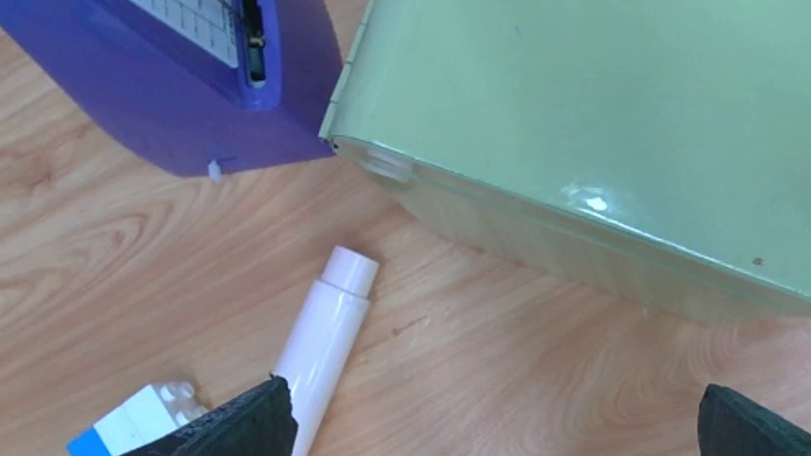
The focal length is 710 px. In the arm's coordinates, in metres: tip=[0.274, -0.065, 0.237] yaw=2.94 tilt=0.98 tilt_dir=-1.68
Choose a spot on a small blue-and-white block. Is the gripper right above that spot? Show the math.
Small blue-and-white block: at (130, 422)
Where the gripper would land: (553, 382)
Gap right in the picture ≈ -0.215 m
Gap up in the picture ≈ -0.022 m
Picture right, in the arm's axes = (cos(yaw), sin(yaw)) = (cos(2.94), sin(2.94)) = (-0.980, 0.200)
Picture up, in the arm's axes = (-sin(yaw), cos(yaw)) = (-0.200, -0.980)
Move = gap right × picture right + gap up × picture up = -0.215 × (-0.980, 0.200) + (-0.022) × (-0.200, -0.980) = (0.215, -0.021) m
Goal = tip + move = (0.274, -0.065) + (0.215, -0.021) = (0.489, -0.086) m
Distance to move = √(0.215² + (-0.021)²) = 0.216 m
Lined up (within 0.02 m)? 0.216 ≥ 0.02, so no
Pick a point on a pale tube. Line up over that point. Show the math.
Pale tube: at (318, 323)
Where the gripper would land: (553, 382)
Gap right in the picture ≈ -0.117 m
Gap up in the picture ≈ 0.029 m
Picture right, in the arm's axes = (cos(yaw), sin(yaw)) = (cos(2.94), sin(2.94)) = (-0.980, 0.200)
Picture up, in the arm's axes = (-sin(yaw), cos(yaw)) = (-0.200, -0.980)
Move = gap right × picture right + gap up × picture up = -0.117 × (-0.980, 0.200) + 0.029 × (-0.200, -0.980) = (0.109, -0.052) m
Goal = tip + move = (0.274, -0.065) + (0.109, -0.052) = (0.383, -0.117) m
Distance to move = √(0.109² + (-0.052)²) = 0.121 m
Lined up before moving (within 0.02 m)? 0.121 ≥ 0.02, so no
